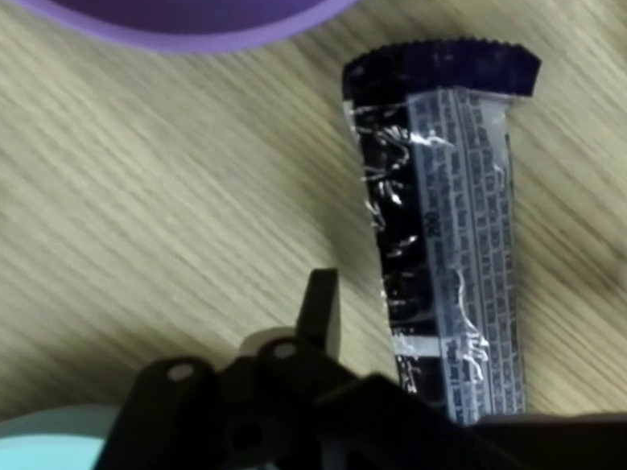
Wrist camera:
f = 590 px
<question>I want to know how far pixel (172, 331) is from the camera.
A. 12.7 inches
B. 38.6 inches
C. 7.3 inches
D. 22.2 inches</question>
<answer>C.</answer>
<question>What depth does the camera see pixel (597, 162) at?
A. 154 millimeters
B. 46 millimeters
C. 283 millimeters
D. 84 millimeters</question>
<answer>A.</answer>
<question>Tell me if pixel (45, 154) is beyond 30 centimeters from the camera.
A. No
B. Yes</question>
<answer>A.</answer>
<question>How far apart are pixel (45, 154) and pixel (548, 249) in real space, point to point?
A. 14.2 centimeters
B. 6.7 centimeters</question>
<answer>A.</answer>
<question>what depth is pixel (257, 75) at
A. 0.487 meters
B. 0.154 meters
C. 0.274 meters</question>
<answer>B.</answer>
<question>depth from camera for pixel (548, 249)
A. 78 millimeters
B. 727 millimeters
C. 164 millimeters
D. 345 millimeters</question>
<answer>C.</answer>
